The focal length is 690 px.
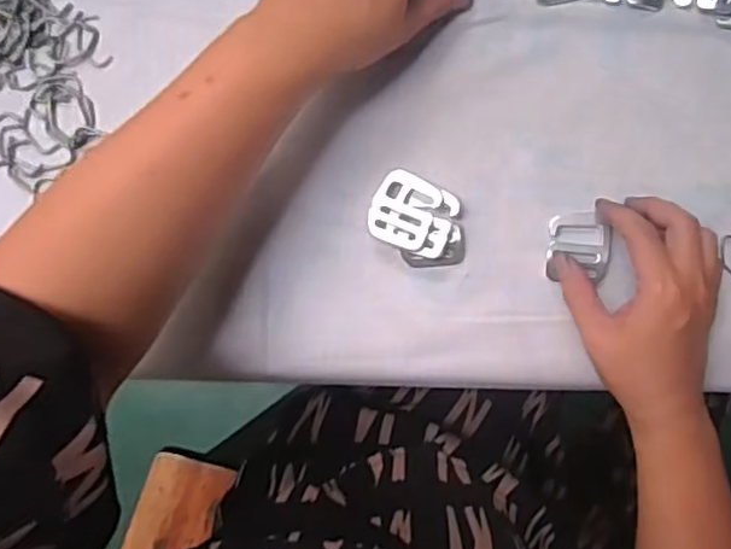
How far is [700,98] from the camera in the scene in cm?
40.6

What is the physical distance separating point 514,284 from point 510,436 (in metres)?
0.169

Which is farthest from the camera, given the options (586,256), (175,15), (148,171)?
(175,15)

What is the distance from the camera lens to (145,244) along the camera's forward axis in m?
0.356

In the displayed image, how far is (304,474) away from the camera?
483 mm

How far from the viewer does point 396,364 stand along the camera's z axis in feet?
1.400

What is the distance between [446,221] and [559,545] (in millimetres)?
272

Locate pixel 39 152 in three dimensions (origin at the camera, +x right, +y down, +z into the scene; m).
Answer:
(-0.182, -0.074, 0.465)

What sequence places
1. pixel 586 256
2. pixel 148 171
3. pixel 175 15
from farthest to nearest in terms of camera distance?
1. pixel 175 15
2. pixel 586 256
3. pixel 148 171

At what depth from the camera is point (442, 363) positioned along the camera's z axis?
1.381 feet

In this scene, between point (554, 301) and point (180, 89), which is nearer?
point (180, 89)

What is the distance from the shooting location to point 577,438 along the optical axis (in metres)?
0.620

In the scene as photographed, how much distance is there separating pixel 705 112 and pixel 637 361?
0.177 meters

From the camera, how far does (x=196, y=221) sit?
0.369 m

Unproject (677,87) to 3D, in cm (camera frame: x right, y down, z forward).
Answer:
(20.2, -12.2, 40.9)

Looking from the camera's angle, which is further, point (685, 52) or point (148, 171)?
point (685, 52)

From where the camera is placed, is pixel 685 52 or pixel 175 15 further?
pixel 175 15

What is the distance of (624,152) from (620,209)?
0.051 metres

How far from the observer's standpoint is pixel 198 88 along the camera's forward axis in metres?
0.361

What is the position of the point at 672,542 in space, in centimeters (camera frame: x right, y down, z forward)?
(16.4, 14.3, 34.5)

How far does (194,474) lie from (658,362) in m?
0.401

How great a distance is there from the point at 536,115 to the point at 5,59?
31.7 cm

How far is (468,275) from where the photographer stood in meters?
0.423
